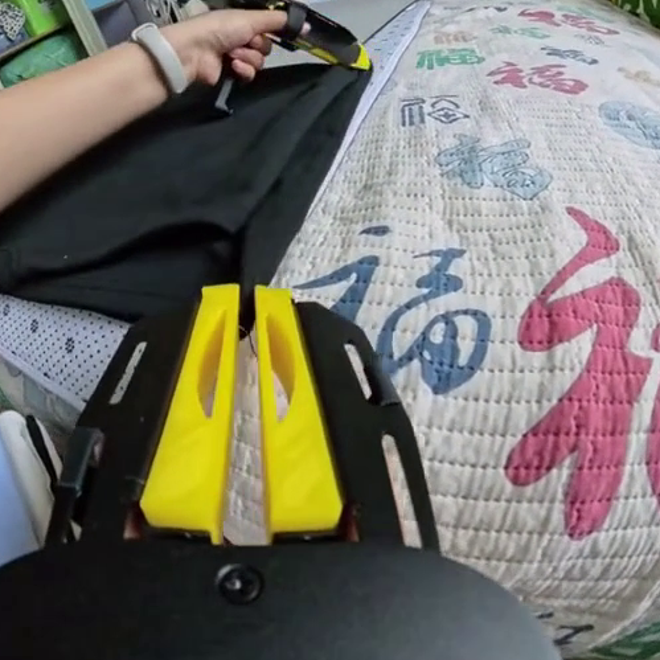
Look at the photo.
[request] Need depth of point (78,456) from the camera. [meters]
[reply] About 0.060 m.
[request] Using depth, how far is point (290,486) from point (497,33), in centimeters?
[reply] About 73.7 cm.
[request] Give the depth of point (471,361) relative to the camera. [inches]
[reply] About 6.7 in.
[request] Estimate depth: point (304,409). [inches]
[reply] About 3.1 in.
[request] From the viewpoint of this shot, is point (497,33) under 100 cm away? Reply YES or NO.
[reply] YES.
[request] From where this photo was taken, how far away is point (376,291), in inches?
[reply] About 7.9 in.
